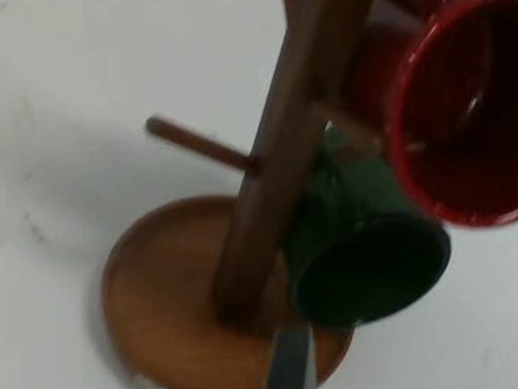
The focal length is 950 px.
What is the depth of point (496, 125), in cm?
45.0
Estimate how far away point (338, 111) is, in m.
0.393
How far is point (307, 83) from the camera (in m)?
0.404
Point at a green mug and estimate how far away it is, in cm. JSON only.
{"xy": [365, 255], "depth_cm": 52.7}
